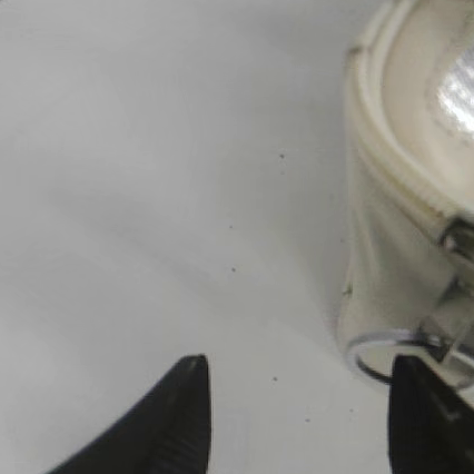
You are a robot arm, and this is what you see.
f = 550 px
What movement along the gripper's own three axes takes its tips to the zipper at (x=473, y=243)?
A. right by 0.03 metres, up by 0.04 metres, back by 0.00 metres B. left by 0.03 metres, up by 0.04 metres, back by 0.00 metres C. left by 0.03 metres, down by 0.04 metres, back by 0.00 metres D. right by 0.03 metres, down by 0.04 metres, back by 0.00 metres
-> A.
